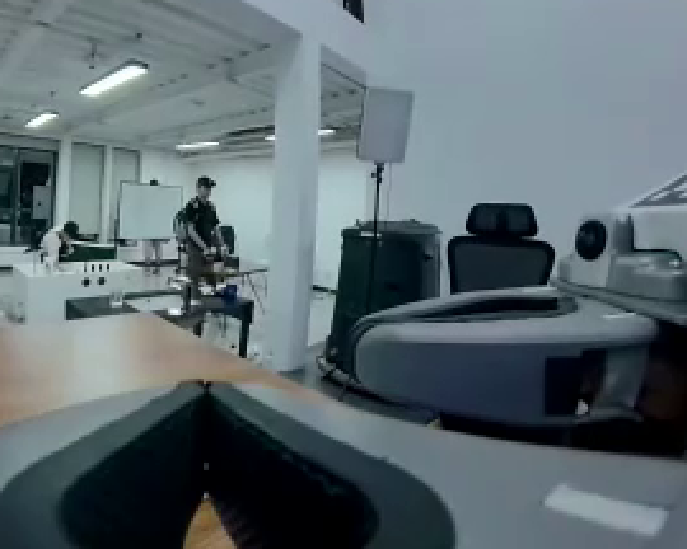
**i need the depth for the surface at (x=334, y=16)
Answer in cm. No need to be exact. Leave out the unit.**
268

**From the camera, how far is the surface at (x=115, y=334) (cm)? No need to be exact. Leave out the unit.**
92

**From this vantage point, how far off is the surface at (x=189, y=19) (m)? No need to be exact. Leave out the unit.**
2.38

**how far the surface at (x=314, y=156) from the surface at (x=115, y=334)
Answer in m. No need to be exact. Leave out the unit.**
2.01

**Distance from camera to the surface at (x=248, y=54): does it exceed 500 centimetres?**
no

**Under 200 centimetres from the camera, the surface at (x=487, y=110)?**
no

